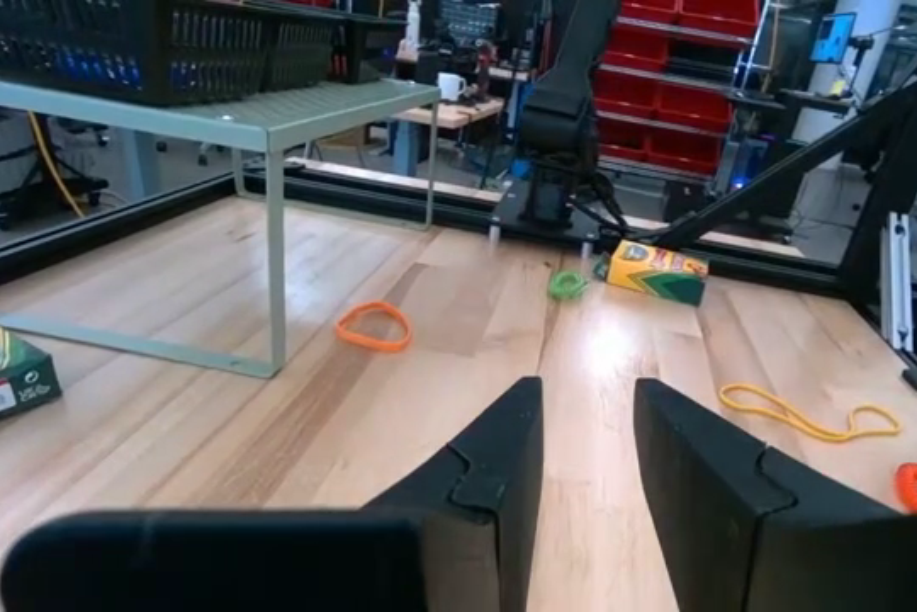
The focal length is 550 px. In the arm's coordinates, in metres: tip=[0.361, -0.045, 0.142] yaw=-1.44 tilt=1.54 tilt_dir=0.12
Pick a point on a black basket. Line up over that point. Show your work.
Black basket: pixel (150, 51)
Where the gripper would land: below the image
Offset right in the image ≈ -0.209 m
Offset up in the image ≈ 0.196 m
Image right, in the arm's axes = (cos(yaw), sin(yaw)) = (cos(-1.44), sin(-1.44)) = (0.130, -0.991)
Image up, in the arm's axes = (-sin(yaw), cos(yaw)) = (0.991, 0.130)
Move = offset right × image right + offset up × image up = -0.209 × (0.130, -0.991) + 0.196 × (0.991, 0.130) = (0.167, 0.233) m
New position = tip + move = (0.361, -0.045) + (0.167, 0.233) = (0.528, 0.188) m
Distance to move = √(0.167² + 0.233²) = 0.287 m
Lined up already (within 0.02 m)? 0.287 ≥ 0.02, so no
